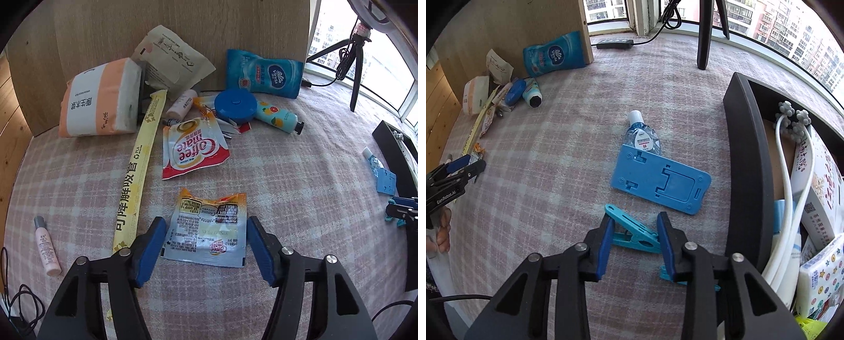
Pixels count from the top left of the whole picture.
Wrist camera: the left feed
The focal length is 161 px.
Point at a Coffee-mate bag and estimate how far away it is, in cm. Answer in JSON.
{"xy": [193, 147], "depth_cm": 14.9}
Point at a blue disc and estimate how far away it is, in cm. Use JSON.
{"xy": [235, 104], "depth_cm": 16.4}
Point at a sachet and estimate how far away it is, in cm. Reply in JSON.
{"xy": [208, 232], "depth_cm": 11.6}
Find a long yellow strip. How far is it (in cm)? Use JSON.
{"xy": [138, 170], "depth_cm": 12.9}
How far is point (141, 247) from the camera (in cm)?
7.8
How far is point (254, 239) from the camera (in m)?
0.096
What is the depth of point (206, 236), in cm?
11.5
